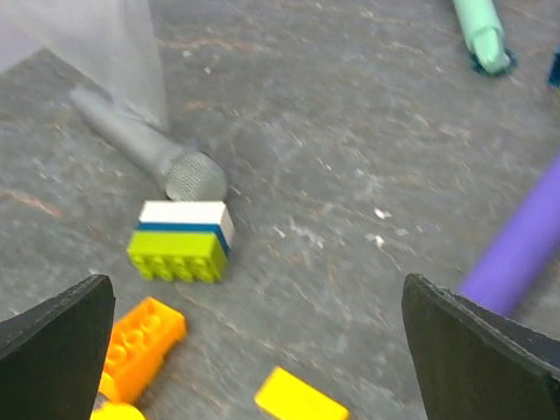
* **deeper of the spot at pixel <193, 74> and the spot at pixel <373, 412>:** The spot at pixel <193, 74>.
* **distance from the spot at pixel <193, 74> to the spot at pixel <8, 45>:** 32.3 centimetres.
* **the yellow block located at <301, 408> depth value:** 28.8 centimetres.
* **the spot at pixel <417, 111> z-depth:** 44.9 centimetres.
* **depth of the spot at pixel <326, 50>:** 53.0 centimetres.
